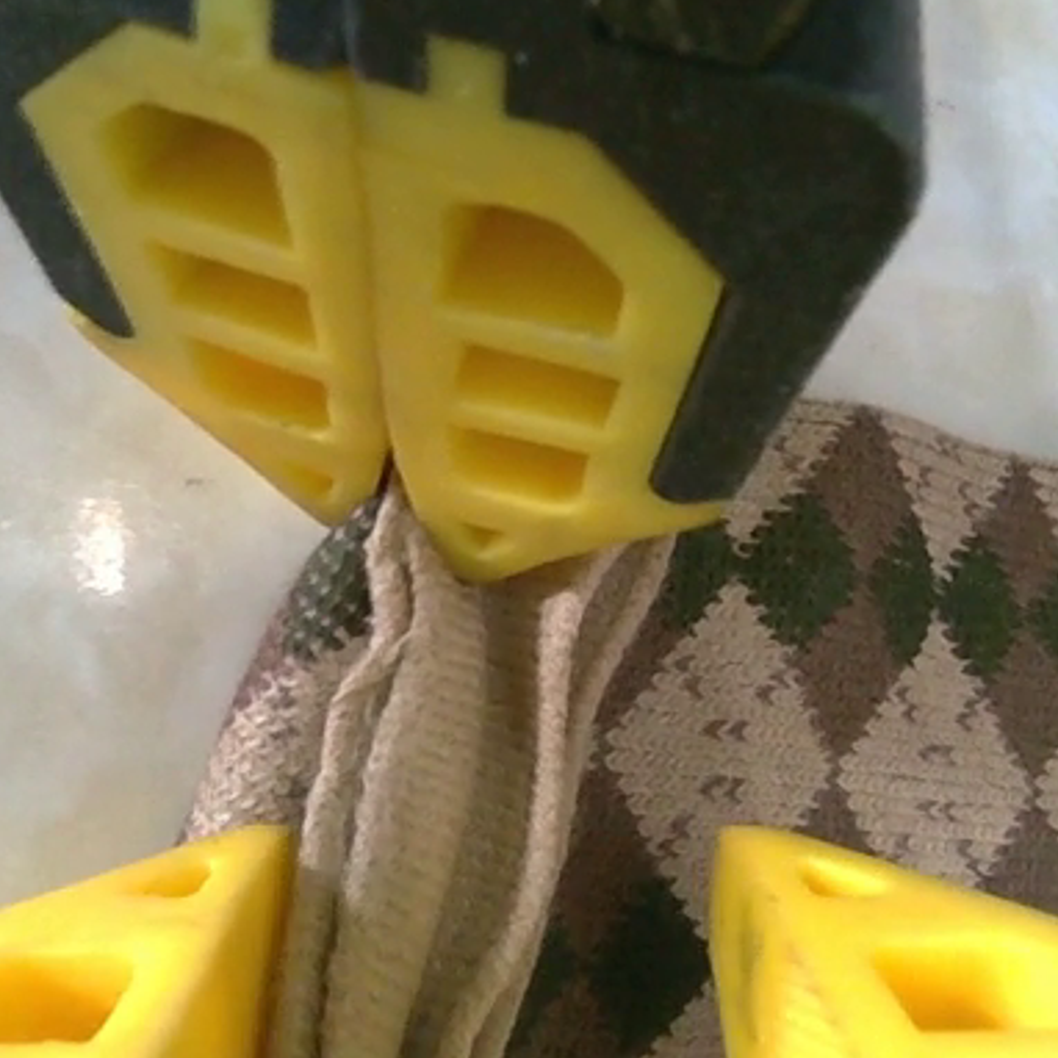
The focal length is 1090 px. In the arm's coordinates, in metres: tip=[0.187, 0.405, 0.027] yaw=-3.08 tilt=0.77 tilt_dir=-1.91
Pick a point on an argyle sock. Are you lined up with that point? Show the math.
Argyle sock: at (998, 657)
Where the gripper would land if lowered straight down: (498, 880)
Offset right in the picture ~ 0.063 m
Offset up in the picture ~ 0.021 m
Picture right, in the arm's axes = (cos(yaw), sin(yaw)) = (cos(-3.08), sin(-3.08)) = (-0.998, -0.062)
Picture up, in the arm's axes = (-sin(yaw), cos(yaw)) = (0.062, -0.998)
Move = offset right * picture right + offset up * picture up = 0.063 * (-0.998, -0.062) + 0.021 * (0.062, -0.998) = (-0.062, -0.025) m
New position = tip + move = (0.187, 0.405) + (-0.062, -0.025) = (0.125, 0.380) m
Length of the move = sqrt((-0.062)**2 + (-0.025)**2) = 0.067 m
Lined up (within 0.02 m)? 0.067 >= 0.02, so no
